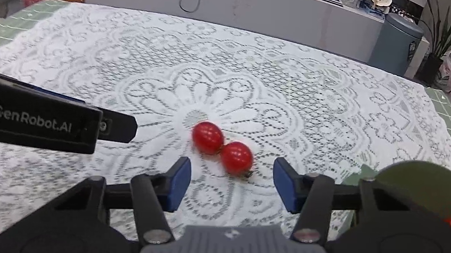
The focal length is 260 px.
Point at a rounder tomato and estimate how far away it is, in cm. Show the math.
Location: (207, 136)
Opposite edges: (195, 125), (219, 150)
Size in pixels = sqrt((219 - 195)**2 + (150 - 125)**2) = 35 px
Physical size ~ 3.4 cm
Distance from the camera = focal length * physical size / size in pixels = 260 * 3.4 / 35 = 25.3 cm
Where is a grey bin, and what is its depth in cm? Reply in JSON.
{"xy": [399, 39], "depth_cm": 115.9}
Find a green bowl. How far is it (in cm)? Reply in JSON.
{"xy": [431, 185], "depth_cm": 17.0}
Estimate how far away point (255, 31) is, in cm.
154.9
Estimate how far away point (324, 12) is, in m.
1.39
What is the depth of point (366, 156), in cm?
28.4
